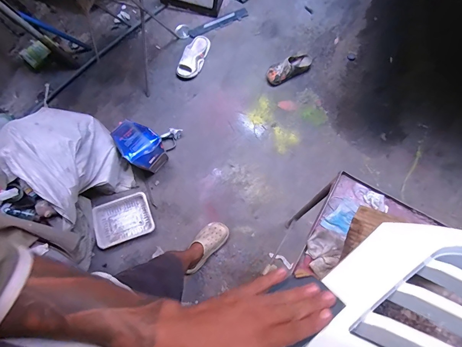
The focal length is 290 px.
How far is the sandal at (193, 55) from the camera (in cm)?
159.8
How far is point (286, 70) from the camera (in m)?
1.536
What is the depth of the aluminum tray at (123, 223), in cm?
135.7
